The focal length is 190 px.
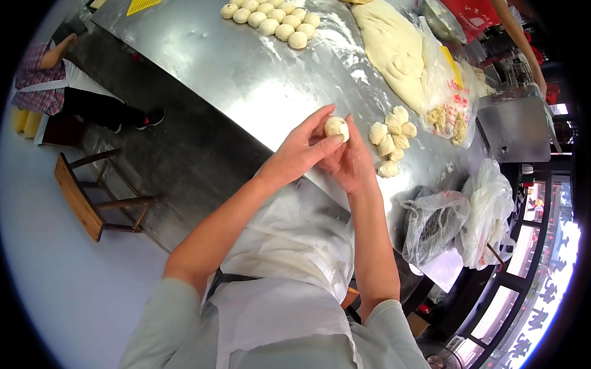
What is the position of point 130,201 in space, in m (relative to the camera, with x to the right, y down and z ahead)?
(-1.153, 0.126, 0.985)

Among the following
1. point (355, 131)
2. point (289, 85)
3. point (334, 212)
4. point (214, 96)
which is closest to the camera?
point (355, 131)

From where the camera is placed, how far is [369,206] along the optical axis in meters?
0.318

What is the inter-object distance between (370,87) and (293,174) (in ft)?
1.089

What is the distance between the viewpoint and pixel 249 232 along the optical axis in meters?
0.439

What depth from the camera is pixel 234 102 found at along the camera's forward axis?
0.355 m

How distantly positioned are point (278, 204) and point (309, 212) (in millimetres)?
135

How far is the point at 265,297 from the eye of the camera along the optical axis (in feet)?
0.846

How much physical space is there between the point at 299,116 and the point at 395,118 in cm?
23.6

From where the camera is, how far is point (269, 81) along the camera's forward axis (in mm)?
369

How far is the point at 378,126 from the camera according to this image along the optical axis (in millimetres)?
407

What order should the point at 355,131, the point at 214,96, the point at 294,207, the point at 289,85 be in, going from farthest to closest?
the point at 294,207 → the point at 289,85 → the point at 214,96 → the point at 355,131

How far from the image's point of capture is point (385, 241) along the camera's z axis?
12.54 inches

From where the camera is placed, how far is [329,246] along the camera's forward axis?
1.627ft

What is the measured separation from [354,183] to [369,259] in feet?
0.474

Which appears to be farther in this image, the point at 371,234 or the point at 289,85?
the point at 289,85

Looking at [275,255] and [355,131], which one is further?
[275,255]

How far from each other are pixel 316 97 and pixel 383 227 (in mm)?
300

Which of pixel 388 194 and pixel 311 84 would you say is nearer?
pixel 311 84

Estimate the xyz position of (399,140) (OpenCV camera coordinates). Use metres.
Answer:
(0.248, -0.102, 0.404)

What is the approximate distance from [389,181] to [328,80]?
28.6 cm

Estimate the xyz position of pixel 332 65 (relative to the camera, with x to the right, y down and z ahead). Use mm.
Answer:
(90, -287, 395)

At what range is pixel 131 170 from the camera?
0.962 m
